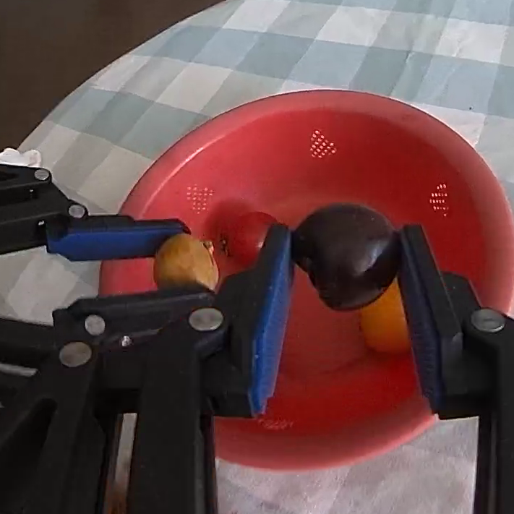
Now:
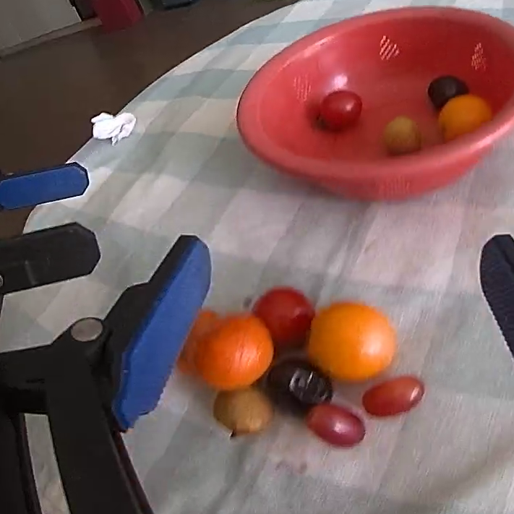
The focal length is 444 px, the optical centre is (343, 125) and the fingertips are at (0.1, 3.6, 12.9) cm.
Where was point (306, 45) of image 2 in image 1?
[207, 137]
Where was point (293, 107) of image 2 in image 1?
[190, 220]
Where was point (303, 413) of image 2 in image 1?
out of view
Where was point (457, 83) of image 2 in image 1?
[396, 251]
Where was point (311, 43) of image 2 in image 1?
[216, 132]
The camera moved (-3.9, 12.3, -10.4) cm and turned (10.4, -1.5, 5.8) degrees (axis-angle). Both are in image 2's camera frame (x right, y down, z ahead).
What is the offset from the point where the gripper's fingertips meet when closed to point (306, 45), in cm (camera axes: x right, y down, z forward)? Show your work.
Same point in image 1: (207, 137)
Lens distortion: small
Corrected for the turn = (207, 137) rotated by (-10.4, 1.5, -5.8) degrees = (223, 232)
Shift in y = 232 - 45 = 187 px
Pixels from centre = 232 - 125 = 107 px
Depth = (focal length · move down - pixels from centre · move ahead) / shift = (444 · 12.3 - 107 · (-10.4)) / 187 = (5461.2 - (-1112.8)) / 187 = 6574 / 187 = 35.2 cm
Right of the camera = (x - centre x) · depth / focal length = (306 - 343) · 35.2 / 444 = -2.9 cm
Down from the camera = (y - centre y) · depth / focal length = (45 - 125) · 35.2 / 444 = -6.3 cm
From the fingertips = (right, down, depth) - fingertips = (-2.9, -6.3, 35.2) - (0.1, 3.6, 12.9) = (-3.0, -9.9, 22.3) cm
If I closed now, would that point be between the fingertips? no
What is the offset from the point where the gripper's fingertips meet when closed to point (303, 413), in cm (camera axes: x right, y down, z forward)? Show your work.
Same point in image 1: out of view, so can't triangulate
Depth by eye ≈ 16.4 cm
Right of the camera ≈ -1.7 cm
Down from the camera ≈ 12.6 cm
From the fingertips = (right, down, depth) - fingertips = (-1.7, 12.6, 16.4) - (0.1, 3.6, 12.9) = (-1.8, 9.0, 3.5) cm
If I closed now, would that point be between the fingertips? no
